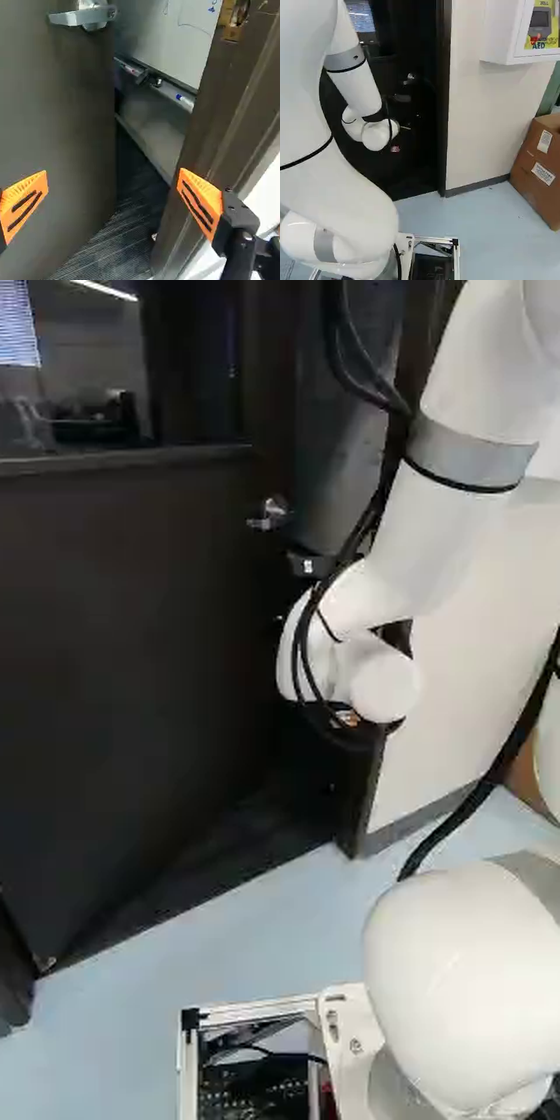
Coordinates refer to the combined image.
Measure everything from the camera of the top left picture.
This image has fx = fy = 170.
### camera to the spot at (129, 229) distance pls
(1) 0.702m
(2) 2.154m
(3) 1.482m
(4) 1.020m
4

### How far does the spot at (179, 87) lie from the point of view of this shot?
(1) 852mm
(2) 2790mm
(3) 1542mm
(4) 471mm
1

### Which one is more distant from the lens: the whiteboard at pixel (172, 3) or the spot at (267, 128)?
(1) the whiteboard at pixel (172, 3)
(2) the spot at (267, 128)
1

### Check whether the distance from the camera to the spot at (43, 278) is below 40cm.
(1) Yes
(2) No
2

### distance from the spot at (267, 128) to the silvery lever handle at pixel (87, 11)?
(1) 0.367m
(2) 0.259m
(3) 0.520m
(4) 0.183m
1

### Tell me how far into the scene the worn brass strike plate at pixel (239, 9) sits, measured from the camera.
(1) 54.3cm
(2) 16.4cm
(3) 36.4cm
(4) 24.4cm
4

